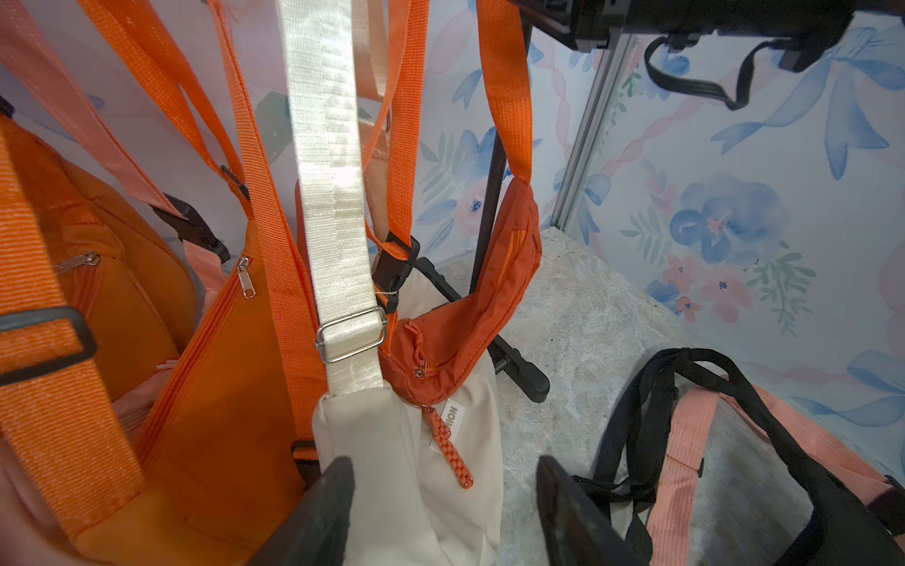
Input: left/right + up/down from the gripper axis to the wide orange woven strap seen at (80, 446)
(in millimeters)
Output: The in-plane displacement from the gripper axis to the wide orange woven strap seen at (80, 446) amounts to 163 mm left and 34 mm down.
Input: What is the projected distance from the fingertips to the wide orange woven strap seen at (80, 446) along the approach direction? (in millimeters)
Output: Roughly 33 mm.
